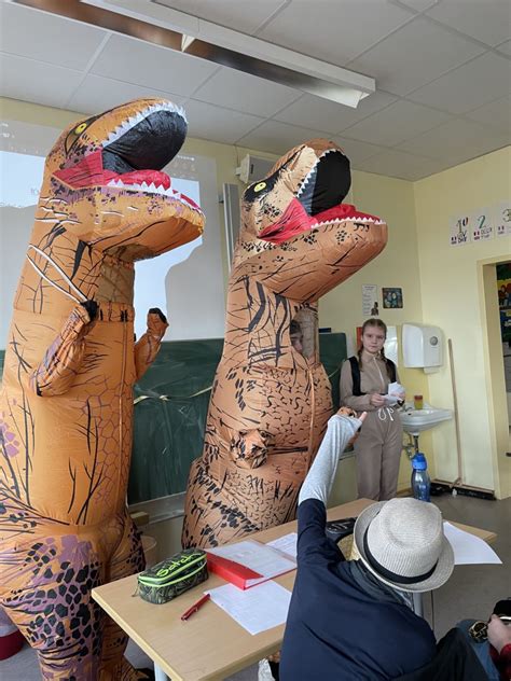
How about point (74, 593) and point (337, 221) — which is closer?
point (74, 593)

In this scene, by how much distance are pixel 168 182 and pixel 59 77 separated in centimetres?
155

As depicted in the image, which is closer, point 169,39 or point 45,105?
point 169,39

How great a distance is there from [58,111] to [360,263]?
211 centimetres

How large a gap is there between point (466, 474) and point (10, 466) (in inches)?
156

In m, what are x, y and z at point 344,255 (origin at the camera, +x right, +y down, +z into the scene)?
(0.31, -0.29, 1.77)

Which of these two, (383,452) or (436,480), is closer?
(383,452)

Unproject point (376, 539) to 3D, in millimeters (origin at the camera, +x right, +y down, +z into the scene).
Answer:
(227, 372, 963)

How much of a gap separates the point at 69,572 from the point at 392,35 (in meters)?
2.59

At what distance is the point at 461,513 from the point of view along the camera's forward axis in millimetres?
3934

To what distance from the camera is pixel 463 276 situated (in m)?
4.41

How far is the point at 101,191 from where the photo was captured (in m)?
1.49

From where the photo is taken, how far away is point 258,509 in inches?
72.7

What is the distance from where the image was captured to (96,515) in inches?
61.3

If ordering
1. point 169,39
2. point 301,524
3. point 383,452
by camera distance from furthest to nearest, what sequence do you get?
1. point 383,452
2. point 169,39
3. point 301,524

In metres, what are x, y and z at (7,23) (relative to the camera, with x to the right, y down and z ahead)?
(-1.04, -1.33, 2.16)

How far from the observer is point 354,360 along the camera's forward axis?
333 centimetres

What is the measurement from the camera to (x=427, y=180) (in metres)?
4.59

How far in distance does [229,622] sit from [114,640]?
0.66 meters

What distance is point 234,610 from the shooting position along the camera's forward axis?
1287 millimetres

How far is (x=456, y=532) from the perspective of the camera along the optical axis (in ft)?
5.85

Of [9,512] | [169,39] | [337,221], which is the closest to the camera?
[9,512]

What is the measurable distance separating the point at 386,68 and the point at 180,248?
153 cm
